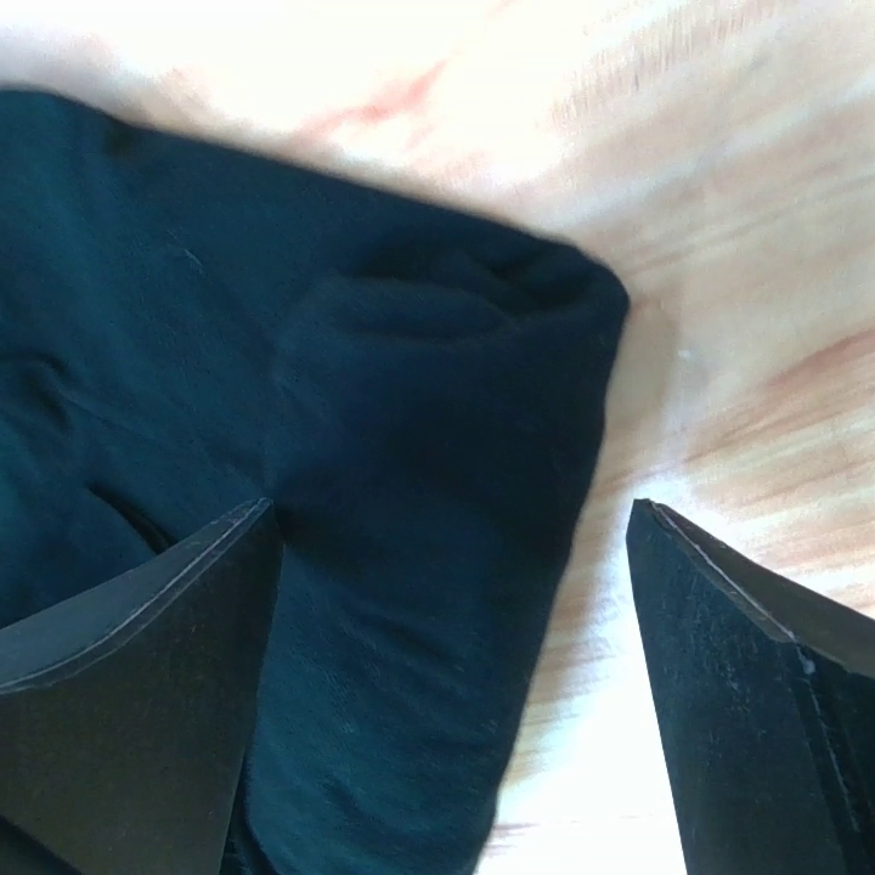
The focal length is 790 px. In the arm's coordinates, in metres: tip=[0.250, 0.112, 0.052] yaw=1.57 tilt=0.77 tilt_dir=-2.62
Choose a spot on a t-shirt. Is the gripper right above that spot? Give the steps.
T-shirt: at (417, 419)
Where the gripper would land: (485, 500)
Gap right in the image: about -0.014 m
Gap up in the image: about 0.017 m
Image right, in the arm's axes = (cos(yaw), sin(yaw)) = (cos(1.57), sin(1.57)) = (0.001, 1.000)
Image up, in the arm's axes = (-sin(yaw), cos(yaw)) = (-1.000, 0.001)
Move = gap right * image right + gap up * image up = -0.014 * (0.001, 1.000) + 0.017 * (-1.000, 0.001) = (-0.017, -0.014) m
Goal = tip + move = (0.250, 0.112) + (-0.017, -0.014) = (0.233, 0.098) m
Distance to move = sqrt((-0.017)^2 + (-0.014)^2) = 0.022 m
Lined up (within 0.02 m)? 0.022 >= 0.02, so no
